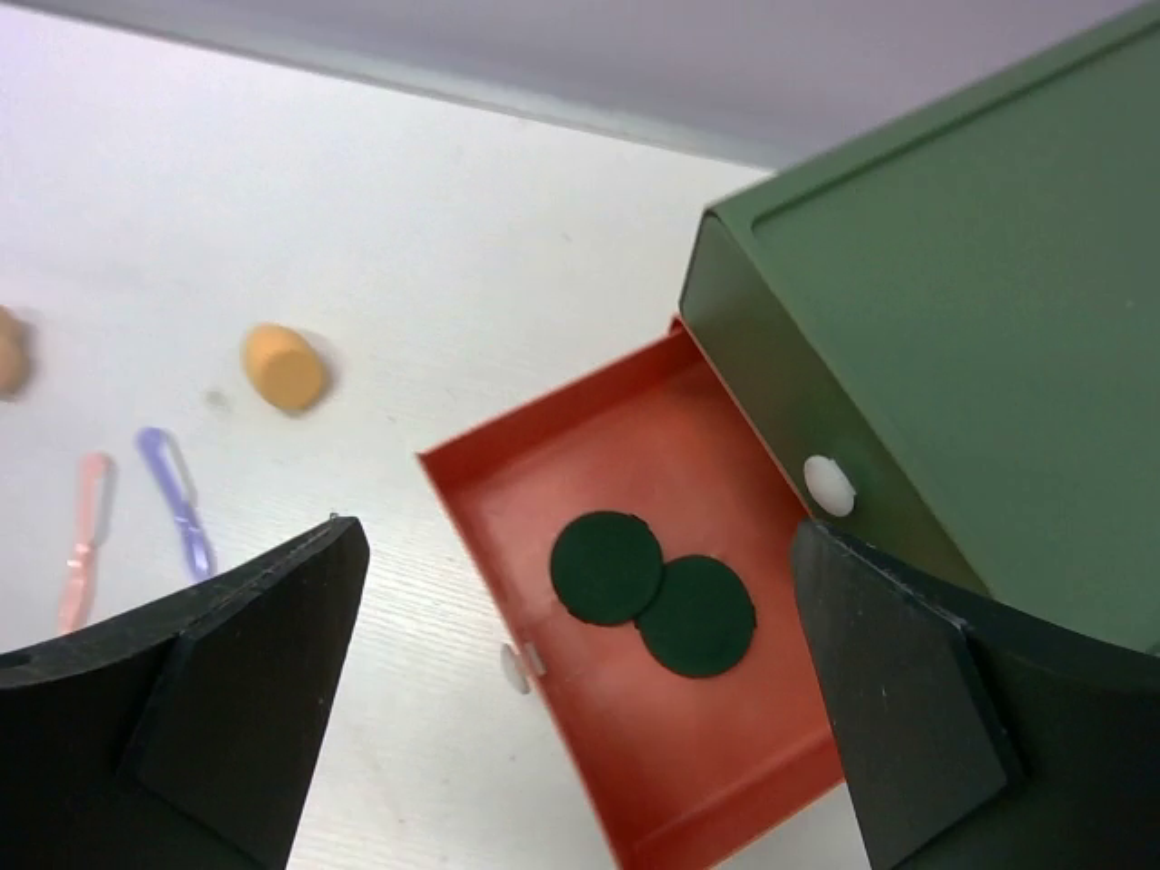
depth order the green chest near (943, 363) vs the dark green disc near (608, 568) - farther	the dark green disc
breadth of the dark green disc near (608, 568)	5.1 cm
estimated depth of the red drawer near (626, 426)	35.0 cm
